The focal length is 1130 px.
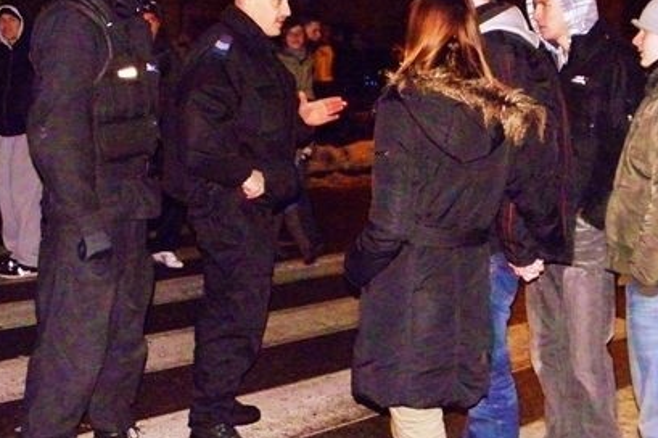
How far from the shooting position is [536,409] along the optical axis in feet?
20.4

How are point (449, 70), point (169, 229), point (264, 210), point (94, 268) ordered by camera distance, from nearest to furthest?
point (449, 70)
point (94, 268)
point (264, 210)
point (169, 229)

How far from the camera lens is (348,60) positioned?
73.2 ft

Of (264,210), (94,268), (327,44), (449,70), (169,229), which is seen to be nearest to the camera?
(449,70)

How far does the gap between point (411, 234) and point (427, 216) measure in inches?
3.1

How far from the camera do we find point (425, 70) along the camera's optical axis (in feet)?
12.1

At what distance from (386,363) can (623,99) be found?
5.78ft

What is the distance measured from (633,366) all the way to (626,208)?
62 cm

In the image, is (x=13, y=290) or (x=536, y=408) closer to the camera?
(x=536, y=408)

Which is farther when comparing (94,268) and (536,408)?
(536,408)

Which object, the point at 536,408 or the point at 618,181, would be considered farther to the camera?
the point at 536,408

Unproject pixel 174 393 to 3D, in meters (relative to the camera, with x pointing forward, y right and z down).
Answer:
(6.35, -0.86, 0.97)

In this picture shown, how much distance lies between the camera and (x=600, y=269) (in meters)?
4.97

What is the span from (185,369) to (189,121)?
7.35ft

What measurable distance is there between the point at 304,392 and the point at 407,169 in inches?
118

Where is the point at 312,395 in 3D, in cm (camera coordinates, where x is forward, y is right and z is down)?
(641, -9, 99)

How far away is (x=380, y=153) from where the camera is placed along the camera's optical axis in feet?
12.3

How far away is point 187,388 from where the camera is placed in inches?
254

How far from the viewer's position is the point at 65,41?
4.35m

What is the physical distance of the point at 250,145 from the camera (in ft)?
17.1

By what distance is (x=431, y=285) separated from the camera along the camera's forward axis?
3784mm

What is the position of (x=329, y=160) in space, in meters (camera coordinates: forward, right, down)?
(17.45, 0.00, -0.91)

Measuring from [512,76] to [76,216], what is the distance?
176 centimetres
